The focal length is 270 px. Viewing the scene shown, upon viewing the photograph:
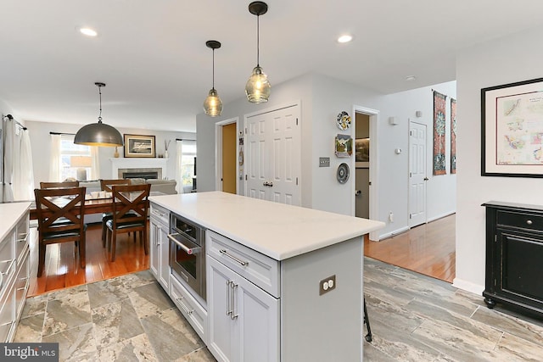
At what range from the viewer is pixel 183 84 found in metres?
3.84

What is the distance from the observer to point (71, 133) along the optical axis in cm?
774

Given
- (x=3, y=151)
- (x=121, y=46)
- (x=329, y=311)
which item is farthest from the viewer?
(x=3, y=151)

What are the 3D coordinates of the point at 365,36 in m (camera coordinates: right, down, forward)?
(0.85, -1.30, 2.40)

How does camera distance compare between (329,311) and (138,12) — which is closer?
(329,311)

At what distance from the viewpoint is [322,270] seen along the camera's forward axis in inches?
49.6

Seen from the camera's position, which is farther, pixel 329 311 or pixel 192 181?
pixel 192 181

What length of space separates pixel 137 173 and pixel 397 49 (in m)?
8.43

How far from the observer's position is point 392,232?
439 centimetres

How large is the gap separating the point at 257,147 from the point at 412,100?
2961 mm

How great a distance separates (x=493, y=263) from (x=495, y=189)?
2.14 feet

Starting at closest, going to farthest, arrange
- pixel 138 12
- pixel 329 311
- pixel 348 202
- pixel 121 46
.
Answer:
pixel 329 311 → pixel 138 12 → pixel 121 46 → pixel 348 202

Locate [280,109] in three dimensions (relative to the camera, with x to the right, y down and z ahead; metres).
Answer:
(0.12, -1.00, 3.72)

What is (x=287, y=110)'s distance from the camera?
11.8 feet

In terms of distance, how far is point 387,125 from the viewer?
4.24m

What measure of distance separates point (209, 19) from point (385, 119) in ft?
10.3

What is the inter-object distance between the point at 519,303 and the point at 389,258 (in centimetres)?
136

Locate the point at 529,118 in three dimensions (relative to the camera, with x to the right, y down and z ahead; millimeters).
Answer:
(2117, -514, 2180)

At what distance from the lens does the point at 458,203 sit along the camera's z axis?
2.64 metres

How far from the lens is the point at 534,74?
7.14 ft

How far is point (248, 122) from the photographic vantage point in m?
4.37

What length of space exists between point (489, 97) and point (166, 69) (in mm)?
3399

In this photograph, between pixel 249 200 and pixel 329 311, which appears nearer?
pixel 329 311
